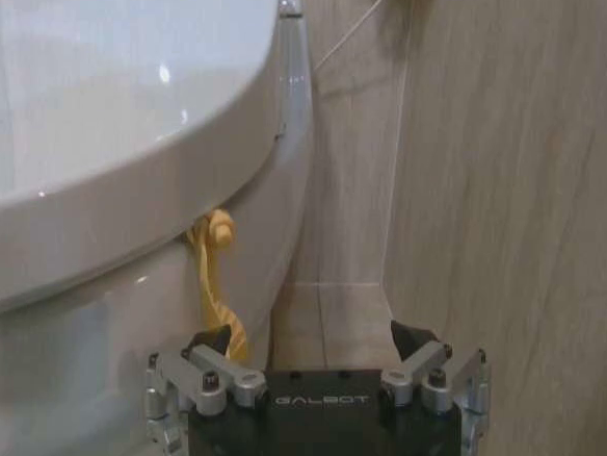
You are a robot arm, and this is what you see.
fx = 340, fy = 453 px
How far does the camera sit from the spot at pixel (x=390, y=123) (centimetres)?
80.1
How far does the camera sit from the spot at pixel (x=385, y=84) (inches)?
30.6
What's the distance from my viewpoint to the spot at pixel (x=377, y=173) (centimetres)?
83.3
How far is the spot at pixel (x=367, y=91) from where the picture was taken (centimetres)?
78.1
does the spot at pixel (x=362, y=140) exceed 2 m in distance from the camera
No.
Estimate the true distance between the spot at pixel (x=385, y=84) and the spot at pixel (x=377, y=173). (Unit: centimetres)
15.7
